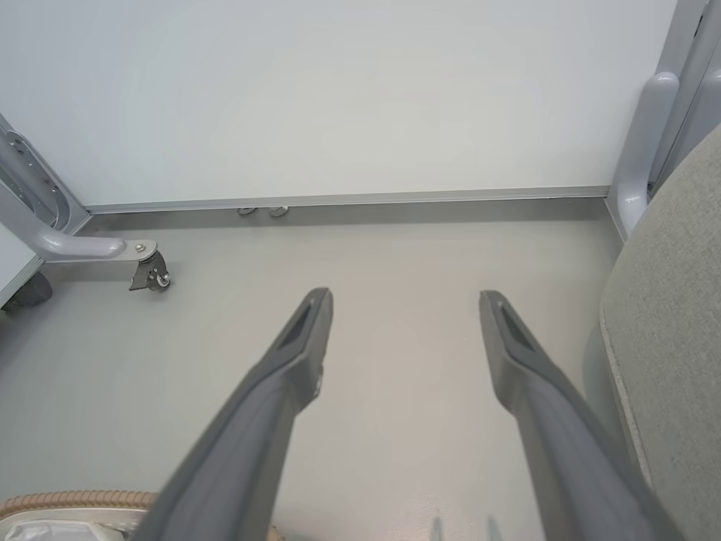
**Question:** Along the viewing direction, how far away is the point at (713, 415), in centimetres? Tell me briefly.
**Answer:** In camera coordinates, the point at (713, 415) has a depth of 17.0 cm.

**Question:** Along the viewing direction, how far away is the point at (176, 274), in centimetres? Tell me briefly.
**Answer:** In camera coordinates, the point at (176, 274) has a depth of 70.3 cm.

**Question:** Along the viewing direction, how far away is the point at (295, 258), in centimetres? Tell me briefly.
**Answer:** In camera coordinates, the point at (295, 258) has a depth of 67.0 cm.

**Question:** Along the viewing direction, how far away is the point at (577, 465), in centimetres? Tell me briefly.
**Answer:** In camera coordinates, the point at (577, 465) has a depth of 5.5 cm.

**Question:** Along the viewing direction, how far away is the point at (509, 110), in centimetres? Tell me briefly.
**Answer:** In camera coordinates, the point at (509, 110) has a depth of 48.5 cm.

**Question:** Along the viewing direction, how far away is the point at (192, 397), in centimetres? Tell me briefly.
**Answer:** In camera coordinates, the point at (192, 397) has a depth of 51.0 cm.

